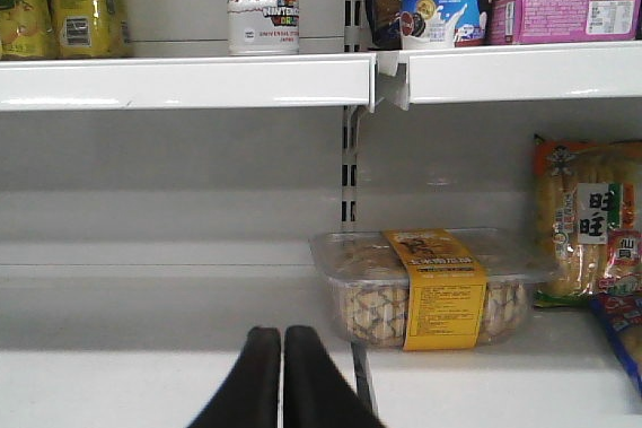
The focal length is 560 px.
Give the horizontal offset in the image from the fingertips to the yellow label at (447, 280). In m, please.

right by 0.159

Compute the distance along the gripper's forward axis from the finger tips to the yellow label at (447, 280). In m, please. Digits only.

0.372

